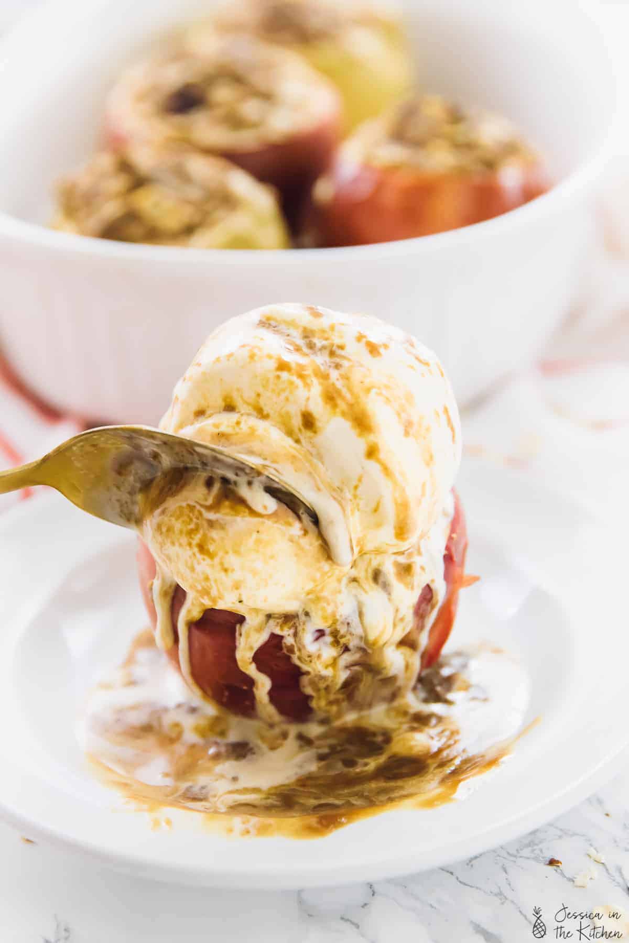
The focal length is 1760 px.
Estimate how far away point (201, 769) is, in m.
0.39
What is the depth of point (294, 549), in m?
0.38
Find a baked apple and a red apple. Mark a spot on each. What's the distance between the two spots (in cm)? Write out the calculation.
Baked apple: pixel (422, 176), depth: about 57.8 cm
Red apple: pixel (273, 655), depth: about 39.6 cm
Offset across the image: about 14.5 cm
Depth offset = 57.8 - 39.6 = 18.2 cm
Distance = sqrt(offset across the image^2 + depth offset^2) = sqrt(14.5^2 + 18.2^2) = 23.3 cm
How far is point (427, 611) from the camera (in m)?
0.41
